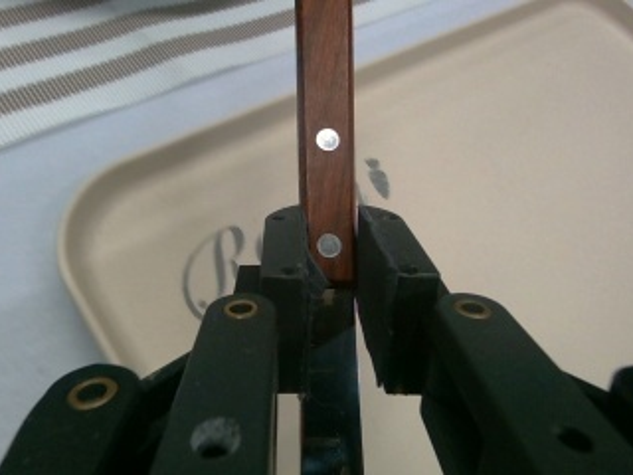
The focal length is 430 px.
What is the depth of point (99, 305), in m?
0.134
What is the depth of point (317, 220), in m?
0.099
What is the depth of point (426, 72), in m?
0.223
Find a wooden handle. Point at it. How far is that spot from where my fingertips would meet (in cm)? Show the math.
Where the fingertips would meet: pixel (325, 245), depth ≈ 11.2 cm
Wooden handle: pixel (329, 159), depth ≈ 9.8 cm
Ahead = object depth - fingertip depth = 9.8 - 11.2 = -1.4 cm
Right of the fingertips ≈ 0.0 cm
Down from the fingertips ≈ -2.0 cm
Straight-line distance = √(ahead² + right² + down²) = √((-1.4)² + 0.0² + (-2.0)²) = 2.4 cm
